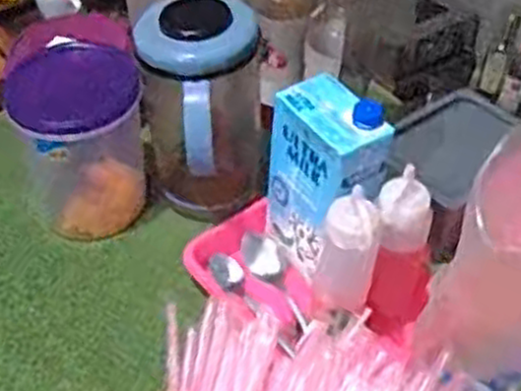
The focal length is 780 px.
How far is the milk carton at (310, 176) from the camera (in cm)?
72.0
